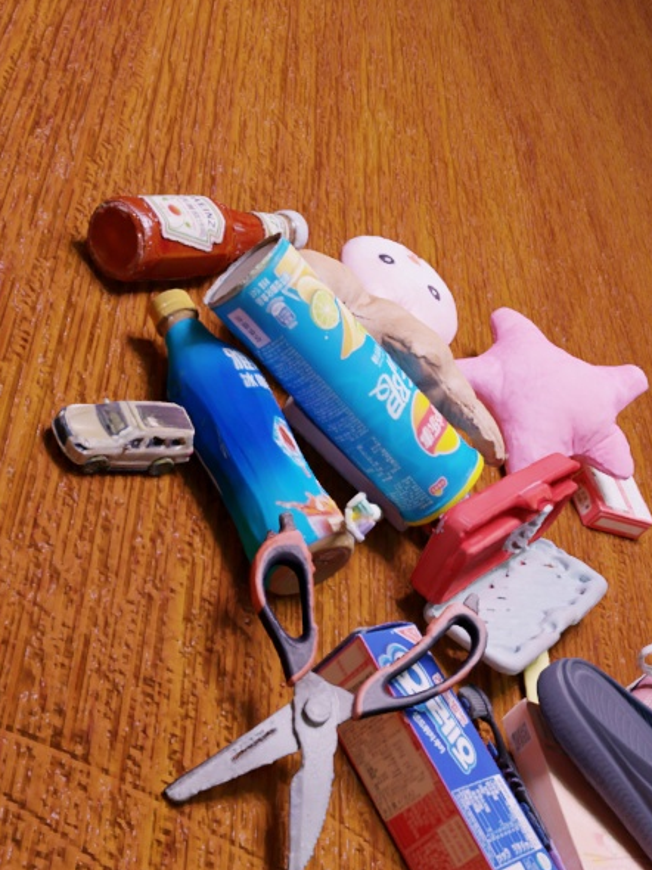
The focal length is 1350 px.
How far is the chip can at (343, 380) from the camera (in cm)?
91.1
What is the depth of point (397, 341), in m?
0.959
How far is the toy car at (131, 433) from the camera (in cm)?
82.0
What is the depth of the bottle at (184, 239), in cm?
99.9
